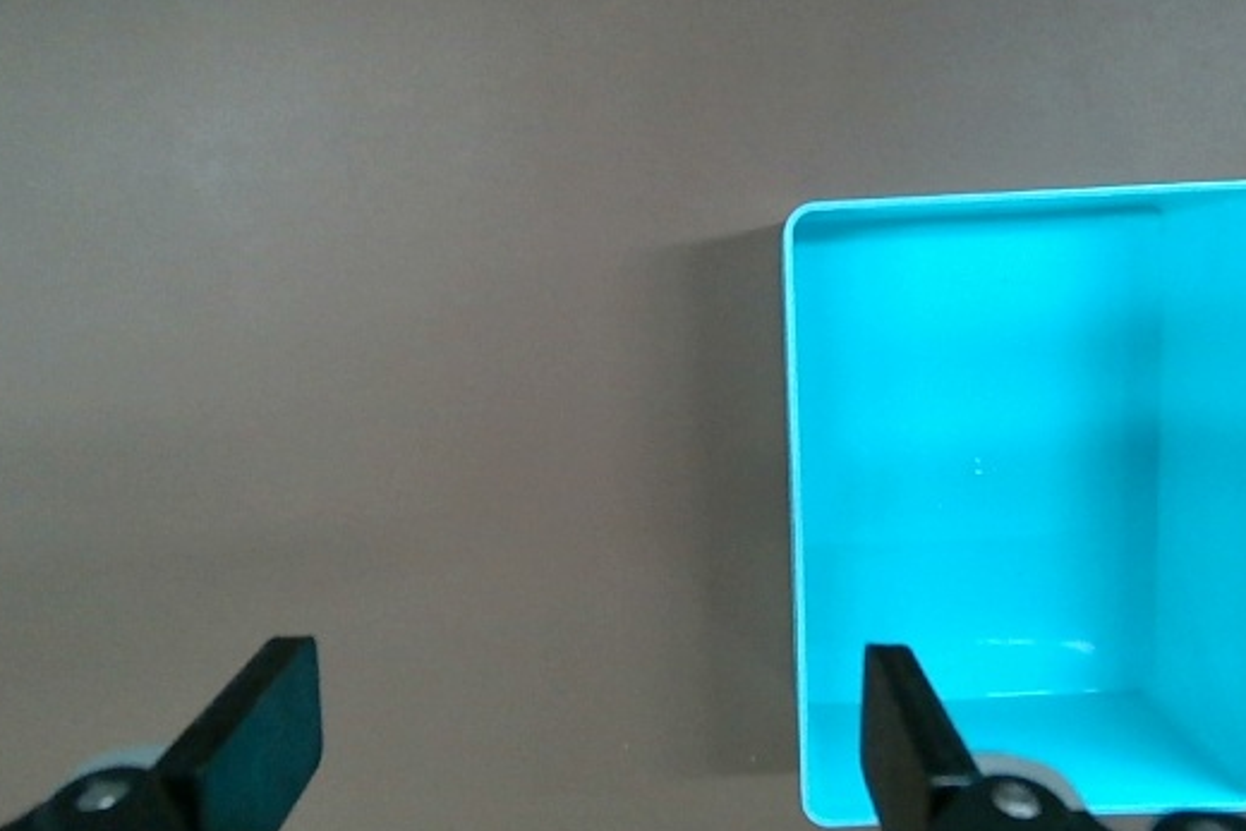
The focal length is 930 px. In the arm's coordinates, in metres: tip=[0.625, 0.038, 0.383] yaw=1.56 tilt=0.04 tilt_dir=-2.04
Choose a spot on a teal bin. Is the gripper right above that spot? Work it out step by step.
Teal bin: pixel (1041, 381)
Spot straight below the gripper: (658, 363)
Offset right in the picture ≈ 0.224 m
Offset up in the picture ≈ -0.014 m
Picture right, in the arm's axes = (cos(yaw), sin(yaw)) = (cos(1.56), sin(1.56)) = (0.011, 1.000)
Picture up, in the arm's axes = (-sin(yaw), cos(yaw)) = (-1.000, 0.011)
Move = offset right × picture right + offset up × picture up = 0.224 × (0.011, 1.000) + (-0.014) × (-1.000, 0.011) = (0.016, 0.224) m
New position = tip + move = (0.625, 0.038) + (0.016, 0.224) = (0.641, 0.262) m
Distance to move = √(0.016² + 0.224²) = 0.225 m
Lined up (within 0.02 m)? 0.225 ≥ 0.02, so no
